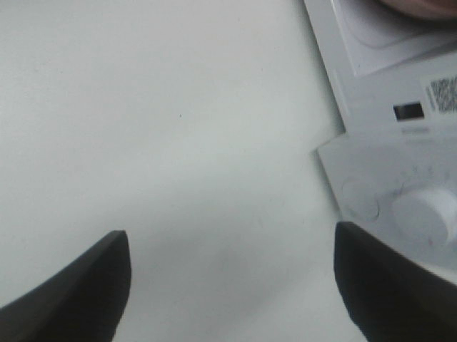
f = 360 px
[request] sideways offset the round button @ [424, 210] vs gripper
[reply] 0.106 m to the right
[request] how far forward must the claw go to be level with the round button @ [424, 210]
[reply] 0.081 m
